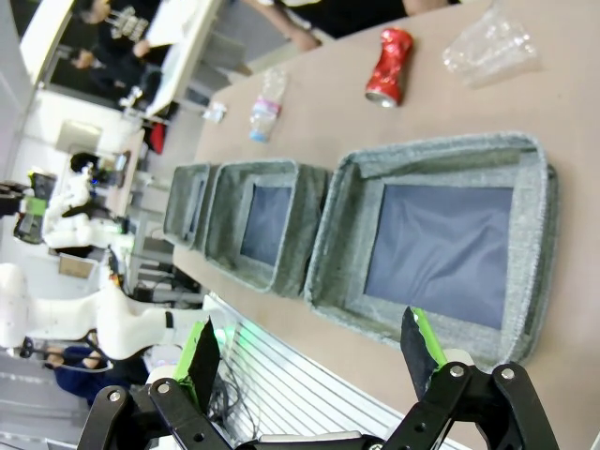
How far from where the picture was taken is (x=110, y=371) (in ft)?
7.235

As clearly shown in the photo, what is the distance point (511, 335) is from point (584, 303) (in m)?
0.107

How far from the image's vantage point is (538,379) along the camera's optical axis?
271 mm

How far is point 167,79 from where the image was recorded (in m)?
1.851

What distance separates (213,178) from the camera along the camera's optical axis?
78.4cm

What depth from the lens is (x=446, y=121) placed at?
415 millimetres

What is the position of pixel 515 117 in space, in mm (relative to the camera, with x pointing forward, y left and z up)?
(337, -258, 138)

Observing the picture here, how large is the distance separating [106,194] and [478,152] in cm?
273.5

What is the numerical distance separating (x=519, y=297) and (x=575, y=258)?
0.330 feet

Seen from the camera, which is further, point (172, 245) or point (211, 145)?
point (172, 245)

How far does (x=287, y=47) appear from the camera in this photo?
2594mm

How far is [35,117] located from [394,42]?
6.267 m

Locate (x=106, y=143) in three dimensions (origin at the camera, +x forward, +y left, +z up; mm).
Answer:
(5198, 3348, 1560)

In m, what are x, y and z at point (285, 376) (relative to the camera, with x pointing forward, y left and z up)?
(0.788, 0.033, -0.347)

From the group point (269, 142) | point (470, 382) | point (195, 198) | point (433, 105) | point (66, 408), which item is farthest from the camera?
point (66, 408)

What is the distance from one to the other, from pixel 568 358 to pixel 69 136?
6471 mm

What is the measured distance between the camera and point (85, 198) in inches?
83.56

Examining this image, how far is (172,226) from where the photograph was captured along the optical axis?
39.88 inches

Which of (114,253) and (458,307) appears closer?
(458,307)

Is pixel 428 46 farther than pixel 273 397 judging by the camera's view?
No

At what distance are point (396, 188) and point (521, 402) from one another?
15.79 inches

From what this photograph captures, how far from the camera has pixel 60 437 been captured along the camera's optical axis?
6.749ft

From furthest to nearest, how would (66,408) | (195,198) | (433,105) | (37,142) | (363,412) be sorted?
1. (37,142)
2. (66,408)
3. (195,198)
4. (363,412)
5. (433,105)
